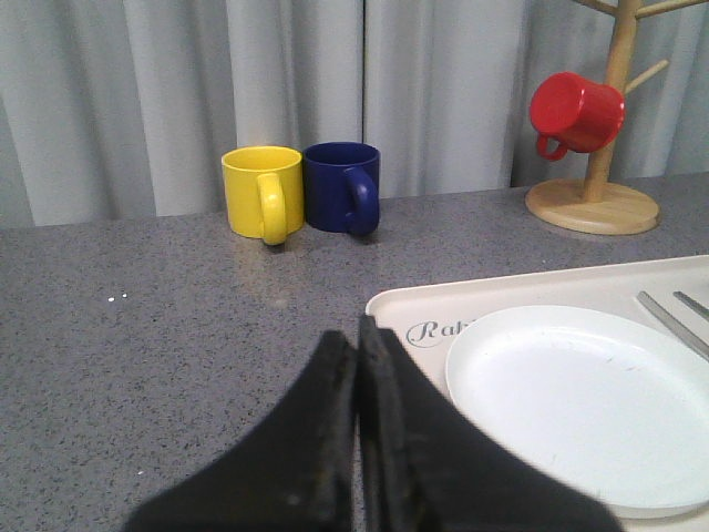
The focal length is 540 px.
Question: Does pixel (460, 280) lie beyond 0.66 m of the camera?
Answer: No.

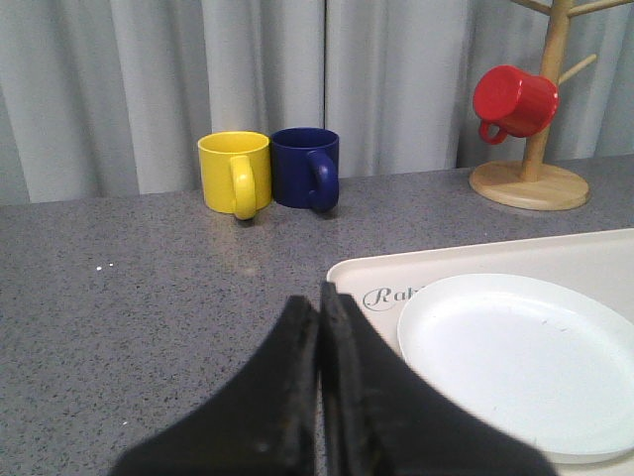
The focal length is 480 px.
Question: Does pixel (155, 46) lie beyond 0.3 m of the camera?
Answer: Yes.

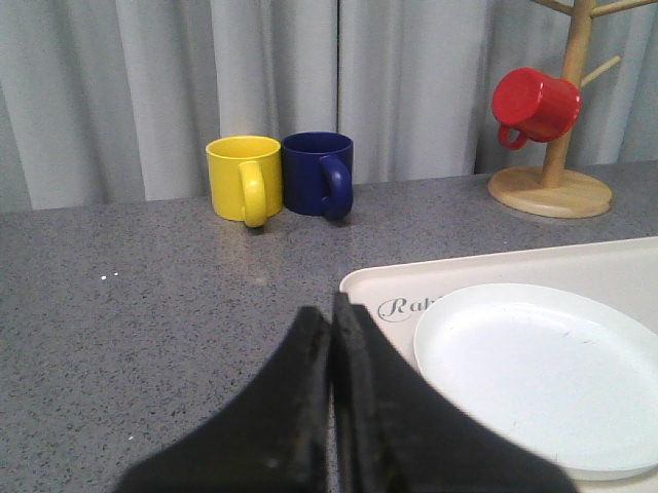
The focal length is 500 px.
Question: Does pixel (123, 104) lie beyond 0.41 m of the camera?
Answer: Yes.

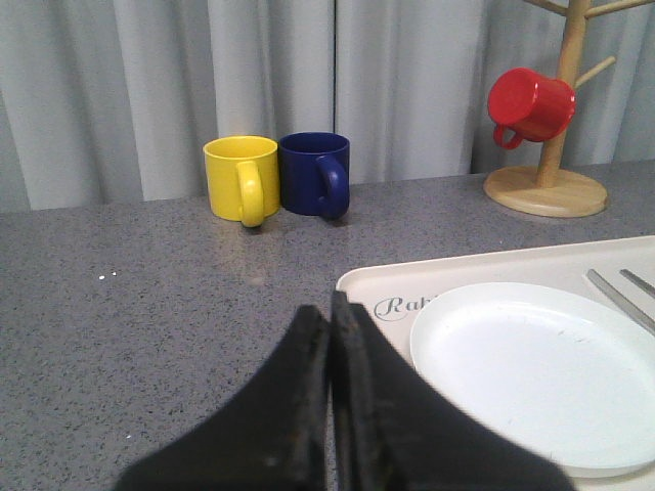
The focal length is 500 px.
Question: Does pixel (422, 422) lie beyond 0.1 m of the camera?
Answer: No.

